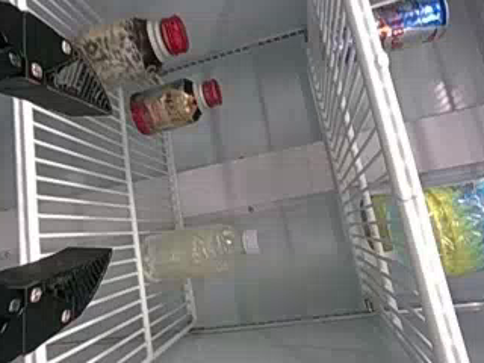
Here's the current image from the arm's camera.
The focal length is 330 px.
To grasp the bottle located at 168,108, the gripper must open about 5.7 centimetres.
The depth at the bottle located at 168,108 is 44.9 centimetres.
The longest visible dimension of the bottle located at 168,108 is 12.7 centimetres.
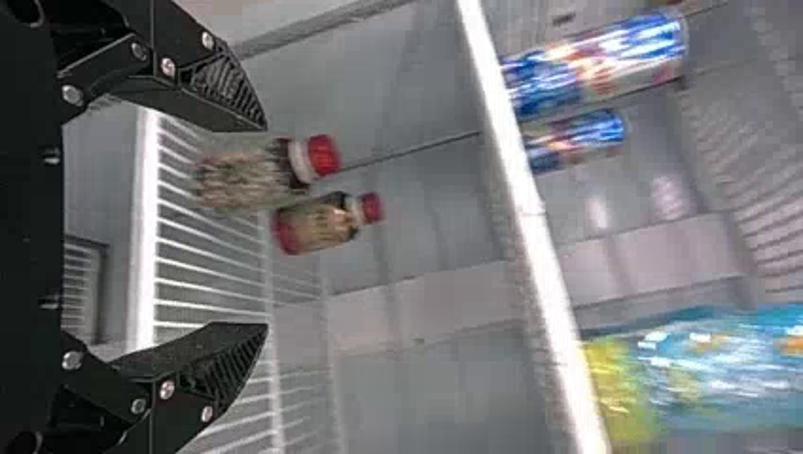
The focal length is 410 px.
The depth at the bottle located at 317,224 is 48.0 centimetres.
